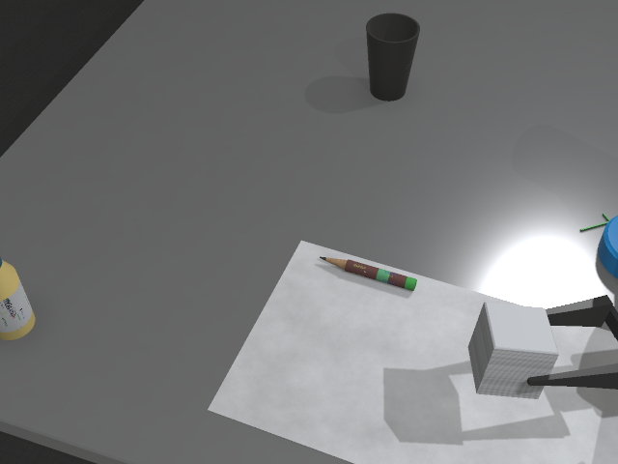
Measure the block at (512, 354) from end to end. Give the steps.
Real span ≈ 7.6 cm
Edge pixels: (509, 396), (517, 306)
Span in the image = √((517 - 509)² + (396 - 306)²) = 90 px
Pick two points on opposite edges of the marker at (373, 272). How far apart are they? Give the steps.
Real span ≈ 12.0 cm
Edge pixels: (320, 257), (415, 285)
Span in the image = √((415 - 320)² + (285 - 257)²) = 99 px
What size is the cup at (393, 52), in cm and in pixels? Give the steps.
Real span ≈ 12.4 cm
Edge pixels: (393, 14), (393, 101)
Span in the image = 101 - 14 = 87 px
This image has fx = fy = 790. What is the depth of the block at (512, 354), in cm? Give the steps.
Distance = focal length × real span / span in the image = 790 × 7.6 / 90 = 66.7 cm
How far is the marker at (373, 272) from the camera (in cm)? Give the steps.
Distance = focal length × real span / span in the image = 790 × 12.0 / 99 = 95.8 cm
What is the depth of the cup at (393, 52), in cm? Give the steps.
Distance = focal length × real span / span in the image = 790 × 12.4 / 87 = 112.6 cm
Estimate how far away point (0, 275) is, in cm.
82.7
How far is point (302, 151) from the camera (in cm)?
110.4
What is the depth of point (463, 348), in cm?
87.5
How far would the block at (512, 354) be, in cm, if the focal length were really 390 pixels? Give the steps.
Distance = focal length × real span / span in the image = 390 × 7.6 / 90 = 32.9 cm
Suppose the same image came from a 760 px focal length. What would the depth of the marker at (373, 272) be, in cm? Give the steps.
Distance = focal length × real span / span in the image = 760 × 12.0 / 99 = 92.1 cm
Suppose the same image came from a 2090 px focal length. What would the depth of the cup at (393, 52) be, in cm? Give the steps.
Distance = focal length × real span / span in the image = 2090 × 12.4 / 87 = 297.9 cm
